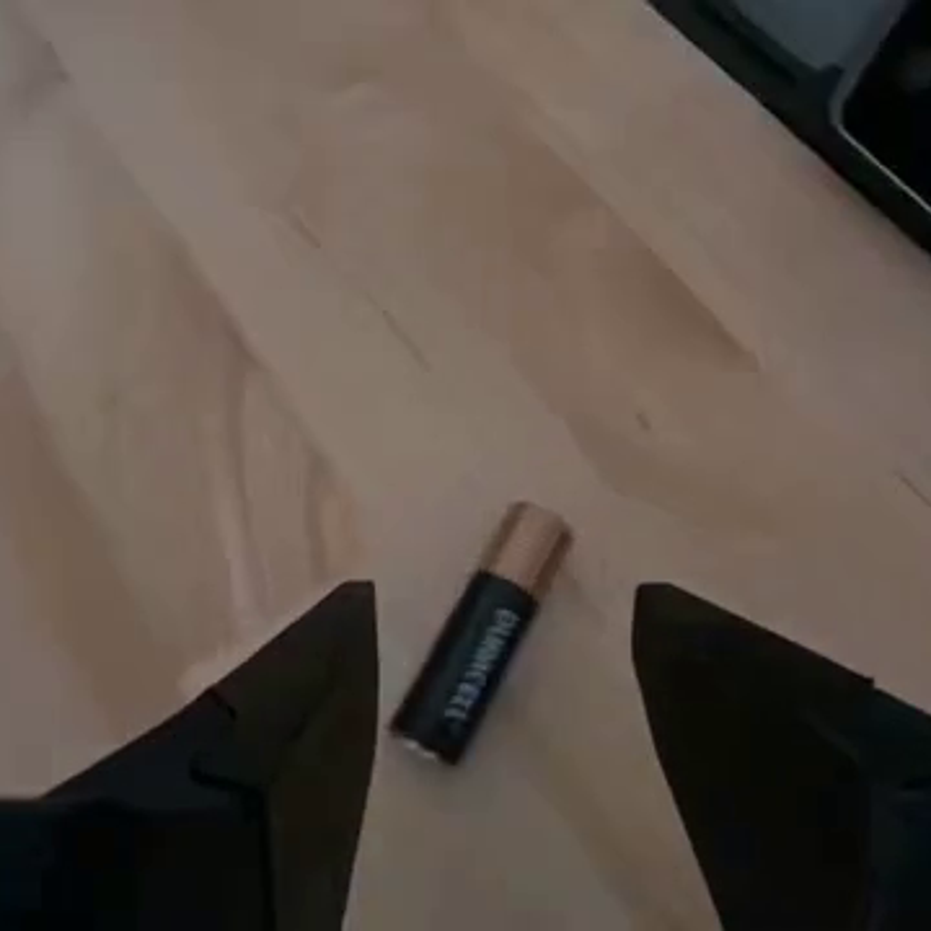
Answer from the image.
1. Give the true size of the black-and-copper battery along its longest axis.
0.051 m.
2. What's the minimum gripper opening that fits around the black-and-copper battery?
0.013 m.
